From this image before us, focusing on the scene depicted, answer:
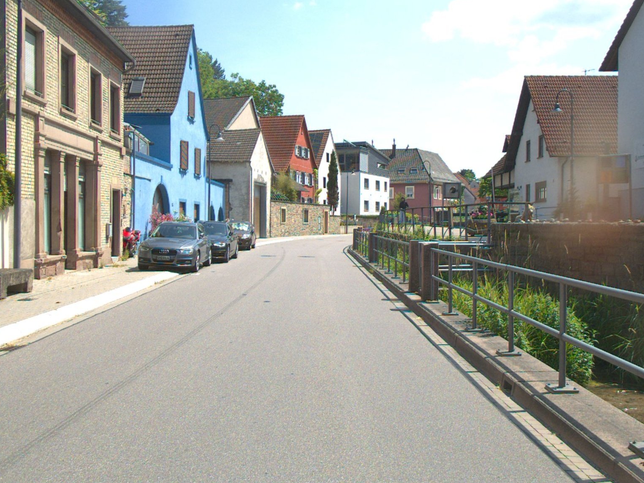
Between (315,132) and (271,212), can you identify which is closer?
(271,212)

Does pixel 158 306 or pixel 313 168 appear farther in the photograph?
pixel 313 168

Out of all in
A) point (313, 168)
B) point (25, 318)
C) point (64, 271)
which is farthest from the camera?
point (313, 168)

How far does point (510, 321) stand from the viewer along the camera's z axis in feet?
31.1

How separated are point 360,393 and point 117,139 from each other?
18937mm

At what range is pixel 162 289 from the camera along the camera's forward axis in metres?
15.9

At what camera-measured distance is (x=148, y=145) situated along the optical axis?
98.5 feet

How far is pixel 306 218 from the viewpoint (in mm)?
64514

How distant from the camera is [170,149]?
33.6m

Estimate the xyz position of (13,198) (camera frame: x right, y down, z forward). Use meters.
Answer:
(-6.75, -0.89, 14.72)

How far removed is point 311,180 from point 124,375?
216 ft

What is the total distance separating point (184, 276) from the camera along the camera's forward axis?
770 inches

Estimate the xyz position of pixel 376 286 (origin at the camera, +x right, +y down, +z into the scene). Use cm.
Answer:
(142, 112, 1782)

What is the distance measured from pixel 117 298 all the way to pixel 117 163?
10.9 metres

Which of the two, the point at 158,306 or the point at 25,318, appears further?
the point at 158,306

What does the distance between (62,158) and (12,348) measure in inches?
424

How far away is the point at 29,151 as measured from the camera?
52.6 feet

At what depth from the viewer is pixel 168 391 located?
6.60 metres

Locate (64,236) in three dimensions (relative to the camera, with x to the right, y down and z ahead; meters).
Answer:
(-7.13, -0.13, 18.72)

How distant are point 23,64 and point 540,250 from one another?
1209 centimetres

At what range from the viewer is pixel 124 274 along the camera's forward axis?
763 inches

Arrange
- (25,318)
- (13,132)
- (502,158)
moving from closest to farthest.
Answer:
(25,318)
(13,132)
(502,158)

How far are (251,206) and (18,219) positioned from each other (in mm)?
35635
